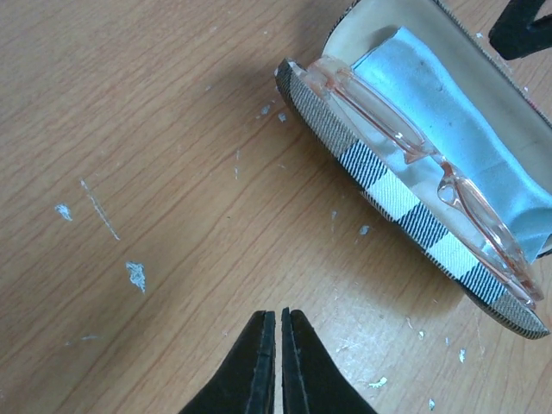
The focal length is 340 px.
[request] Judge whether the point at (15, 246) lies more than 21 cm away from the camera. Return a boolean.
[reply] False
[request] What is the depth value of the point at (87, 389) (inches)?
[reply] 4.9 in
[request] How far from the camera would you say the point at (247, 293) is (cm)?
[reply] 14.9 cm
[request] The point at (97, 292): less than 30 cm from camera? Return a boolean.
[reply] True
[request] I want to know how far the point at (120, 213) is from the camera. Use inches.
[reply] 5.5 in
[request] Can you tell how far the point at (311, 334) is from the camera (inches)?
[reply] 3.0 in
